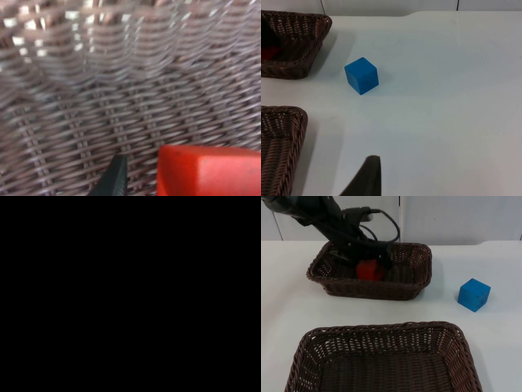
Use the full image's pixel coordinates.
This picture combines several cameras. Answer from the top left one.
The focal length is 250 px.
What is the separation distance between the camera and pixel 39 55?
0.368 feet

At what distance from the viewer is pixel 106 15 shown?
0.337 feet

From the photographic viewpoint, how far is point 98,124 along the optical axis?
142mm

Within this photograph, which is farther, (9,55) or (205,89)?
(205,89)

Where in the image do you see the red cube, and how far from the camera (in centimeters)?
(208, 172), 9.4 centimeters

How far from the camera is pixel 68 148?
0.450ft

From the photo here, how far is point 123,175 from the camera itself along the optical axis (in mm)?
114

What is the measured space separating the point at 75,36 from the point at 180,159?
0.229 ft

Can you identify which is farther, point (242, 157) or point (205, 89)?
point (205, 89)

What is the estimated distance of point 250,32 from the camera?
0.154 metres

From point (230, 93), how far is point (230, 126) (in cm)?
2.1

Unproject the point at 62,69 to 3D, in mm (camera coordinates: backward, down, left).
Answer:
(-125, -17, 35)

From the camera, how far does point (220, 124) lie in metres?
0.158

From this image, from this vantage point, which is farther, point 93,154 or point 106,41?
point 93,154

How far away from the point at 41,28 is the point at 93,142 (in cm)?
6.7

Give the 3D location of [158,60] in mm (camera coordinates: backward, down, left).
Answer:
(-144, -24, -15)

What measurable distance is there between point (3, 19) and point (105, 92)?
67 millimetres

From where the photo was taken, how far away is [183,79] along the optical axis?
0.157 m
